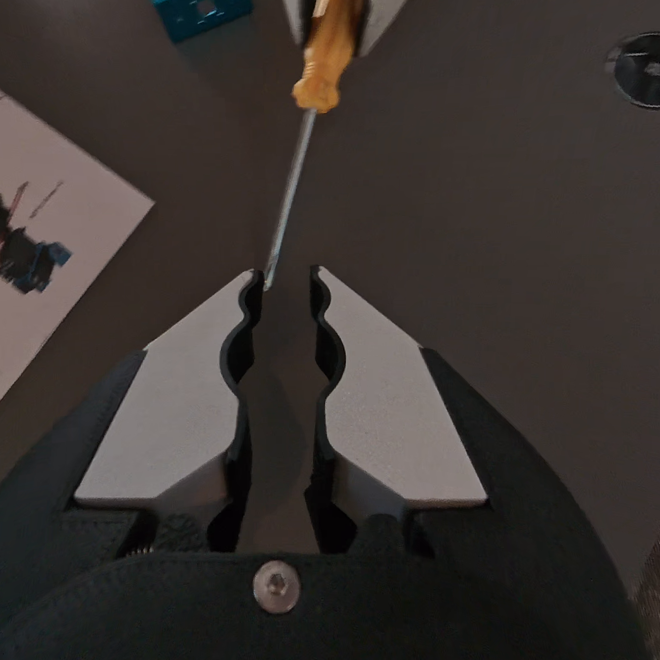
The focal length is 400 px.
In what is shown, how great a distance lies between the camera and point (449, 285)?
0.163 m

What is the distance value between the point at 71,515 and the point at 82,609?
0.017m

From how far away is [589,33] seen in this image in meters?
0.174

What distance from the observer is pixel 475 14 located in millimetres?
177

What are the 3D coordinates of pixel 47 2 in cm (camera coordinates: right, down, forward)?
(-15.0, -17.4, 18.6)

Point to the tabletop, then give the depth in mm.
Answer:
[508, 218], 165 mm

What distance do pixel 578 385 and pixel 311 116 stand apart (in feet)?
0.473

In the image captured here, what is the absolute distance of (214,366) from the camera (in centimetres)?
8.8

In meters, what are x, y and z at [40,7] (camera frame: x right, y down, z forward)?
(-0.153, -0.171, 0.186)

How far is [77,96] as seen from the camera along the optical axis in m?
0.179

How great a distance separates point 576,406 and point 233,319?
0.421 feet

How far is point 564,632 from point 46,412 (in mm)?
183

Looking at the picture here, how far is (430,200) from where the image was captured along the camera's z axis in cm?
16.7

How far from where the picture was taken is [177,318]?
0.538 feet

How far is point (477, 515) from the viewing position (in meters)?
0.066
